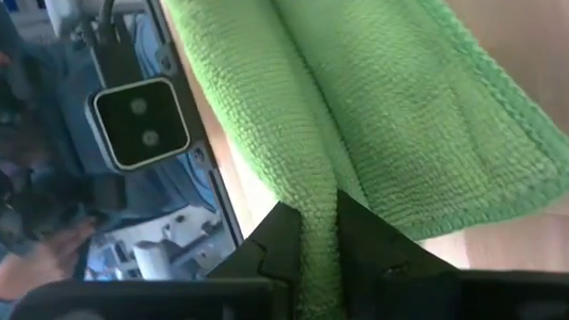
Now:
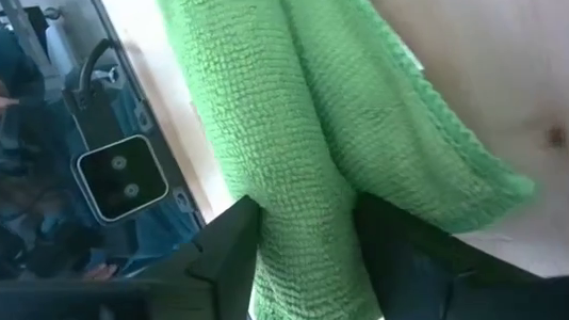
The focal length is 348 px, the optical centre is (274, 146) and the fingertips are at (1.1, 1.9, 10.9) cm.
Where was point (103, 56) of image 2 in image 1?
out of view
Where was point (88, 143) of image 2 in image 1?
[106, 82]
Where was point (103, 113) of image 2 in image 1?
[124, 51]
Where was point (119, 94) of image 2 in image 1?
[142, 32]
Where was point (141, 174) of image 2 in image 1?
[161, 122]
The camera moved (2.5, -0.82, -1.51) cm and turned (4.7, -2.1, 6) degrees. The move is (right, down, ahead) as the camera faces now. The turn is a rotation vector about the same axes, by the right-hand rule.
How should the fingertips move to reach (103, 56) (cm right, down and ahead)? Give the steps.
Same point in image 1: out of view, so can't triangulate
Depth ≈ 22.4 cm
Right of the camera = (x - centre x) * depth / focal length = (103 - 274) * 22.4 / 348 = -11.0 cm
Down from the camera = (y - centre y) * depth / focal length = (56 - 146) * 22.4 / 348 = -5.8 cm
From the fingertips = (right, down, depth) - fingertips = (-11.0, -5.8, 22.4) - (1.1, 1.9, 10.9) = (-12.1, -7.7, 11.5) cm
Between the fingers? no
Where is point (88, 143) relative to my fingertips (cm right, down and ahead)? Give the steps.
Same point in image 1: (106, 82)
Lens distortion: small
Without the rotation = (106, 82) rotated by (-4.7, 2.1, -6) degrees = (119, 129)
Parallax in x = 119 - 88 = 31 px
Pixels from centre = 119 - 274 = -155 px
Depth = (focal length * move right - pixels from centre * move ahead) / parallax = (348 * 2.5 - (-155) * (-1.51)) / 31 = (870 - 234.05) / 31 = 635.95 / 31 = 20.5 cm
Right of the camera = (x - centre x) * depth / focal length = (88 - 274) * 20.5 / 348 = -11.0 cm
Down from the camera = (y - centre y) * depth / focal length = (143 - 146) * 20.5 / 348 = -0.2 cm
From the fingertips = (right, down, depth) - fingertips = (-11.0, -0.2, 20.5) - (1.1, 1.9, 10.9) = (-12.1, -2.1, 9.6) cm
Between the fingers? no
